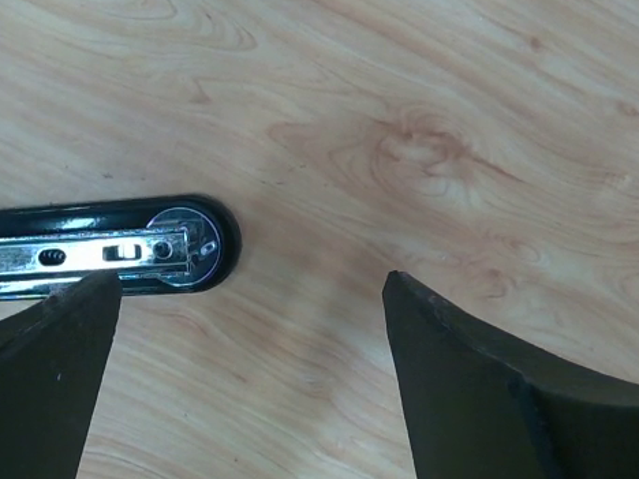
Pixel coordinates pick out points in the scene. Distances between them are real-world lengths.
Please give distance of the spot at pixel x=440, y=243 from the spot at pixel x=232, y=212. No need to be exact. Say it as you would aloud.
eight centimetres
Which is at a greater distance from the camera, the spot at pixel x=440, y=243 or the spot at pixel x=421, y=459?
the spot at pixel x=440, y=243
What's the z-distance of the spot at pixel x=232, y=212 from the camera? No need to be exact. Say it as you would aloud.
twenty centimetres
Tell me the distance from the viewpoint to the spot at pixel x=32, y=100. No need to be exact. Say it as you would aloud.
nineteen centimetres
